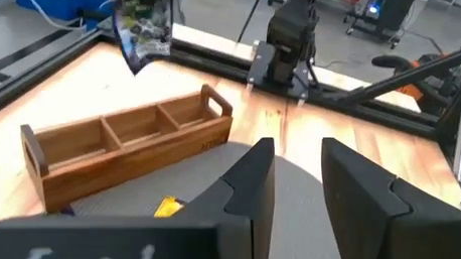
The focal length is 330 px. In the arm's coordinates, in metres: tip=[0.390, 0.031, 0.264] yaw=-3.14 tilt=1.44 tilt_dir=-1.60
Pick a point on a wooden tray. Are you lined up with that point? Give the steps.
Wooden tray: pixel (98, 168)
Going straight down, the gripper lands: below the picture
Offset right in the picture ~ -0.147 m
Offset up in the picture ~ 0.189 m
Picture right, in the arm's axes = (cos(yaw), sin(yaw)) = (cos(-3.14), sin(-3.14)) = (-1.000, -0.002)
Picture up, in the arm's axes = (-sin(yaw), cos(yaw)) = (0.002, -1.000)
Move = offset right * picture right + offset up * picture up = -0.147 * (-1.000, -0.002) + 0.189 * (0.002, -1.000) = (0.147, -0.189) m
Goal = tip + move = (0.390, 0.031) + (0.147, -0.189) = (0.537, -0.158) m
Length of the move = sqrt(0.147**2 + (-0.189)**2) = 0.239 m
Lined up (within 0.02 m)? 0.239 >= 0.02, so no
